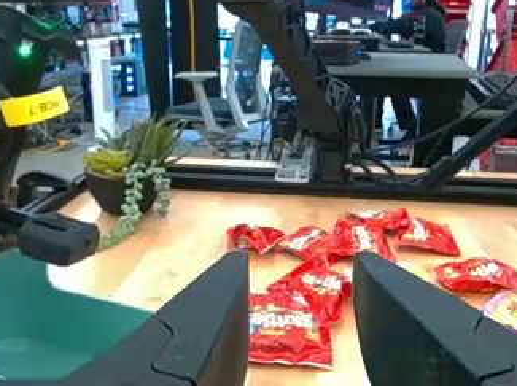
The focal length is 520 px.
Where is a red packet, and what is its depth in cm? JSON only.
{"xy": [428, 237], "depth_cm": 58.7}
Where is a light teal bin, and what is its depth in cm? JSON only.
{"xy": [23, 329], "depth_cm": 39.3}
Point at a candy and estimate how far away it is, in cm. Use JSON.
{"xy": [290, 337], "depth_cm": 39.2}
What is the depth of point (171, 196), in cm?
75.2
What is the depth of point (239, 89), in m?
3.167
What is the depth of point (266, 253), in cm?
56.8
